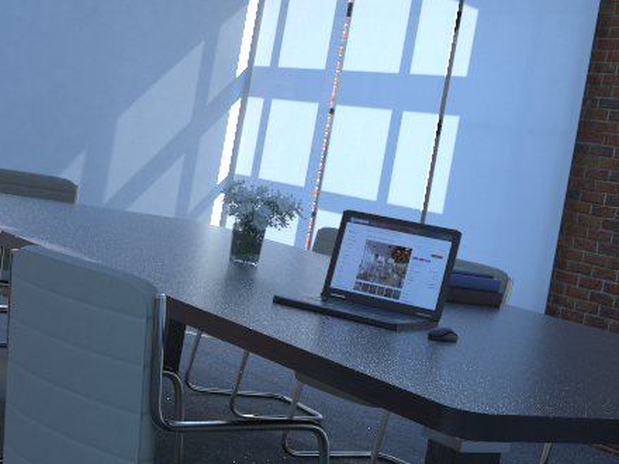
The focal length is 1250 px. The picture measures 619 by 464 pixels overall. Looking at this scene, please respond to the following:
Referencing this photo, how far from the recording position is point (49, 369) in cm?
267

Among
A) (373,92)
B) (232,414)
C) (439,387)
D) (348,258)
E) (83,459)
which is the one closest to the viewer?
(439,387)

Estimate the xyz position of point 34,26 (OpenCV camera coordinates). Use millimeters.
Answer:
(-1966, -1482, 9111)

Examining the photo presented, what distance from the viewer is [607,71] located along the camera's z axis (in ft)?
22.3

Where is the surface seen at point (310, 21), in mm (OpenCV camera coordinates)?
(8, -1575, 9329)

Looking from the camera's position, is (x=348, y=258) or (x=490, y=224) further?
(x=490, y=224)

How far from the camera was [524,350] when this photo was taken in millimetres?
3303

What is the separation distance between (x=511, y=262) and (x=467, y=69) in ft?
4.32

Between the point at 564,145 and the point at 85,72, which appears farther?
the point at 85,72

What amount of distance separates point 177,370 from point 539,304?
2.02 metres

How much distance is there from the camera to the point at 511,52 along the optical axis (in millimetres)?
7364

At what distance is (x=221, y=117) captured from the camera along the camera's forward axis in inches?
394

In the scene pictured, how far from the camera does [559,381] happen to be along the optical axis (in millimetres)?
2804

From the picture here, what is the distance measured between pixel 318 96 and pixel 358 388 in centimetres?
677

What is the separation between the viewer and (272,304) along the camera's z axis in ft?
11.2

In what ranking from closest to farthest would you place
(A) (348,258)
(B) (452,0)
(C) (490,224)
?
1. (A) (348,258)
2. (C) (490,224)
3. (B) (452,0)

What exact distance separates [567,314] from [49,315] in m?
4.62

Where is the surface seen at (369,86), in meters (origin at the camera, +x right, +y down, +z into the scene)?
(0.41, -1.00, 8.57)

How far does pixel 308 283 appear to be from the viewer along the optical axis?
4.23 metres

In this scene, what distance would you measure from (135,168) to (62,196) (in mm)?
2919

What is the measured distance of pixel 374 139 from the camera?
332 inches

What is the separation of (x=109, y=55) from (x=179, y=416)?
6.58 metres

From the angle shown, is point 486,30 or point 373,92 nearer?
point 486,30
